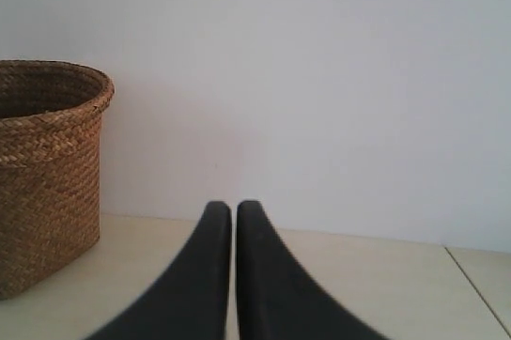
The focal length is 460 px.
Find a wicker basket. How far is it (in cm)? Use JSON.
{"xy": [18, 171], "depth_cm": 49.1}
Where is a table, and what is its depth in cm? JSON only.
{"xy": [482, 292], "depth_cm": 64.9}
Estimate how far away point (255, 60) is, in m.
0.651
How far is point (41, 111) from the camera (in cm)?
69.6
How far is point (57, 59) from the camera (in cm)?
66.4
